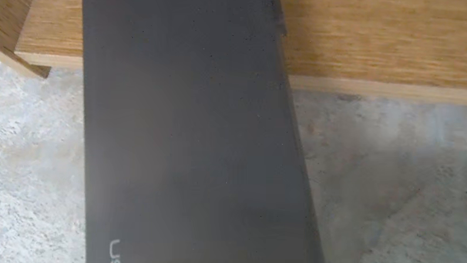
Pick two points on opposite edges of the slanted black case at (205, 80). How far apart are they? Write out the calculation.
Actual span ≈ 7.1 cm
Opposite edges: (84, 99), (284, 68)
Span in pixels = √((284 - 84)² + (99 - 68)²) = 202 px
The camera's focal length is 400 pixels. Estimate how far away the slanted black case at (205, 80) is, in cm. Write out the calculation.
Distance = focal length · actual span / span in pixels = 400 · 7.1 / 202 = 14.1 cm
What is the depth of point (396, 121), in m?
0.159
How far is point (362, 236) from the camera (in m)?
0.149
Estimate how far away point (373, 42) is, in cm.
14.8
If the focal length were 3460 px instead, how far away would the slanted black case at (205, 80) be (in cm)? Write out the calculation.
Distance = focal length · actual span / span in pixels = 3460 · 7.1 / 202 = 121.6 cm
